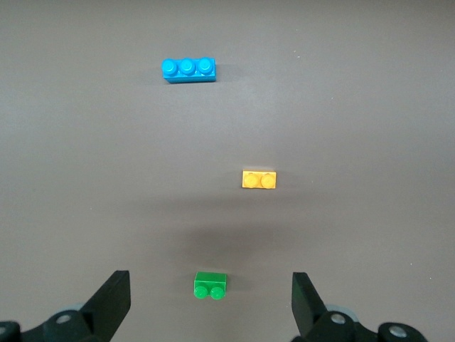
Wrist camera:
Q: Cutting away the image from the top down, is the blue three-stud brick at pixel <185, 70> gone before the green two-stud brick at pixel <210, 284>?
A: Yes.
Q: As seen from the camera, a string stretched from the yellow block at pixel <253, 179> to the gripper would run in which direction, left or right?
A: Left.
